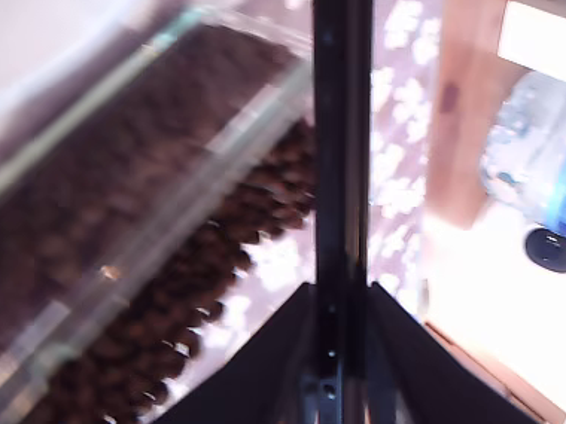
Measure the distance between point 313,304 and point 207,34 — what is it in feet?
0.439

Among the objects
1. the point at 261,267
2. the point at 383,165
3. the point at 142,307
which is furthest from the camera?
the point at 383,165

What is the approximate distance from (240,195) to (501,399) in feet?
0.602

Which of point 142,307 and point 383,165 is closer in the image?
point 142,307

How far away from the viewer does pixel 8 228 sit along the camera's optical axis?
0.638 ft

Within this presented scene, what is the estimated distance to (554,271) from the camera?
2.246ft

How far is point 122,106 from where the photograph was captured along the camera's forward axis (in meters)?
0.214

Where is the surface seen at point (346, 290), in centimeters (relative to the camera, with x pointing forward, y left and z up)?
(11.3, -1.1, -1.3)

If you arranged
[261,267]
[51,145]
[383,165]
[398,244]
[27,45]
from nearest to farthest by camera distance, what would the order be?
[27,45] → [51,145] → [261,267] → [383,165] → [398,244]

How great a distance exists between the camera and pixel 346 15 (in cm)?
9.2

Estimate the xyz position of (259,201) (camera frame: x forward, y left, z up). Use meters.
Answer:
(0.271, 0.009, 0.004)

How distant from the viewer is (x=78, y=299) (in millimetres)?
169

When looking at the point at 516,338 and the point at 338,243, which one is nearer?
the point at 338,243

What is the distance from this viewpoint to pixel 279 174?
0.259 m

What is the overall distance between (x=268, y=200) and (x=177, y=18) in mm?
80

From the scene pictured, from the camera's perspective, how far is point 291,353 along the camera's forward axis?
0.332 feet

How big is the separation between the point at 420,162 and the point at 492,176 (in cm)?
16.3

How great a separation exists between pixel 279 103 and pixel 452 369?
11.7 centimetres

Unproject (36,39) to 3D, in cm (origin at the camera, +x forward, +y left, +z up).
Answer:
(12.8, 4.6, 3.2)

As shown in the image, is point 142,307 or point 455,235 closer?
point 142,307

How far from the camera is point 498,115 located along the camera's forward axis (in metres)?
0.606

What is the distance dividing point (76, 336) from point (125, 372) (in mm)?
82

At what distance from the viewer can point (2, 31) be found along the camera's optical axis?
0.413 ft
